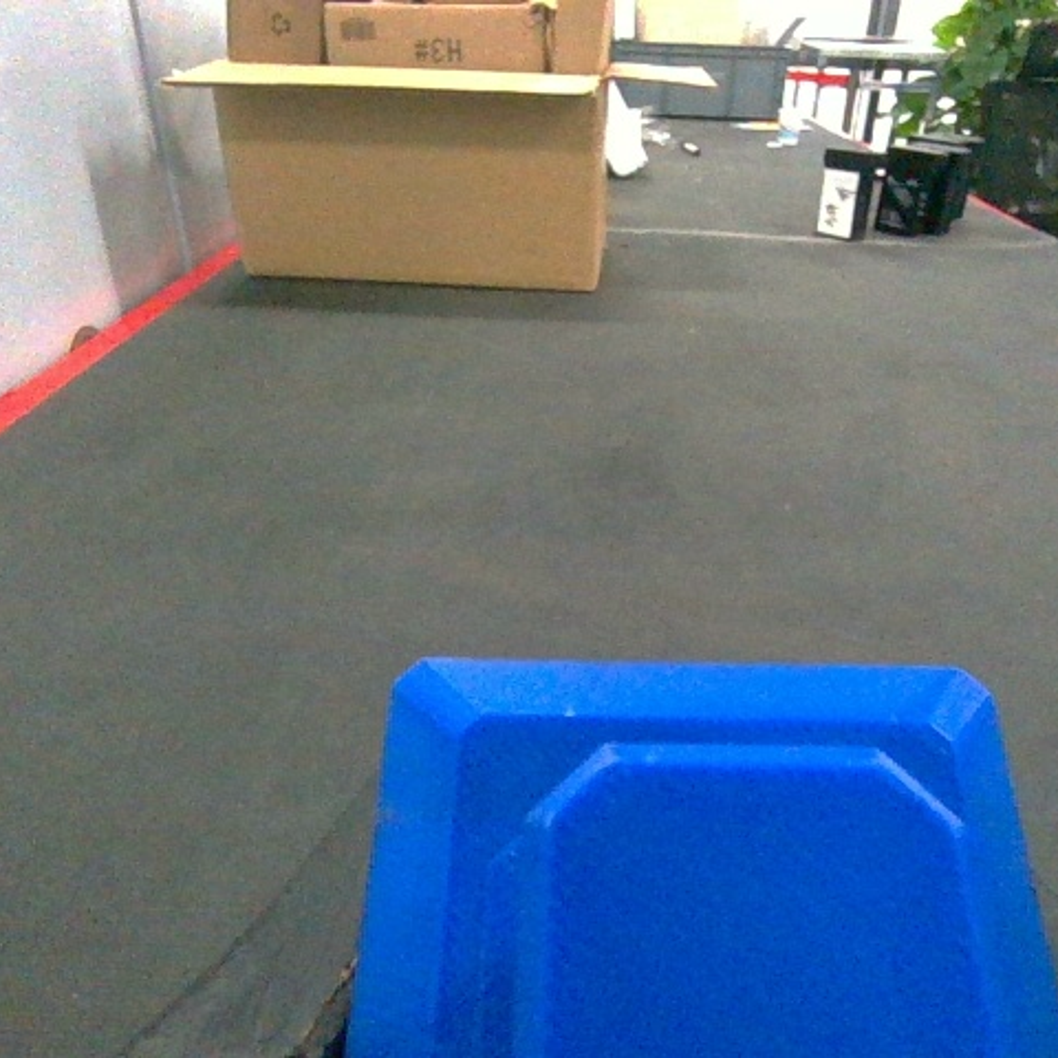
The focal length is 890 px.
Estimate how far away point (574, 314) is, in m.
1.063
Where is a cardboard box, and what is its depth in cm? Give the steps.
Location: (389, 45)
Edges: (327, 37), (547, 37)
Size in pixels = 547 - 327 = 220 px
Actual size ≈ 25.8 cm
Depth = focal length * actual size / size in pixels = 890 * 25.8 / 220 = 104.4 cm
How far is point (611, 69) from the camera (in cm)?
102.3
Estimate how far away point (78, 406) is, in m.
0.807
